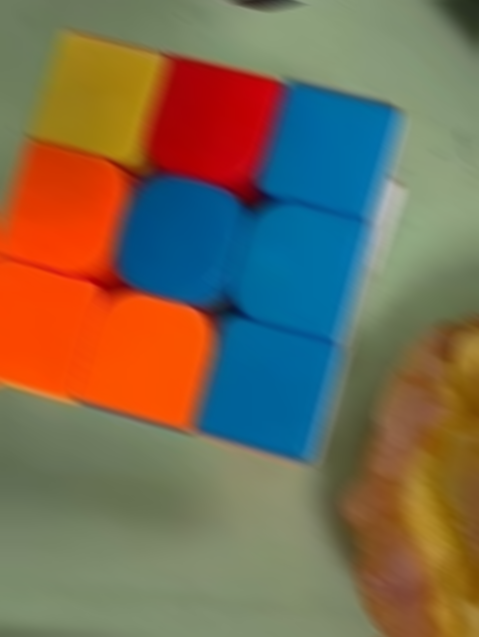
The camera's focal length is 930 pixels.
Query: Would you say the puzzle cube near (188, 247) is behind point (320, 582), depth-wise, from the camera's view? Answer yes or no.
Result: no
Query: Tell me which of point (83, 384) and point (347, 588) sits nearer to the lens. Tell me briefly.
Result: Point (83, 384) is closer.
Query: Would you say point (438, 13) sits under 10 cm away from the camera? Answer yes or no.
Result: no
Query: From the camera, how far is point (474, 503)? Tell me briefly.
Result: That's 13.6 cm.
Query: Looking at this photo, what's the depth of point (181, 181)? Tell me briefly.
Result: It's roughly 14.1 cm from the lens.
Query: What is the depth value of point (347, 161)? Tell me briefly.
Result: I'd say 13.8 cm.
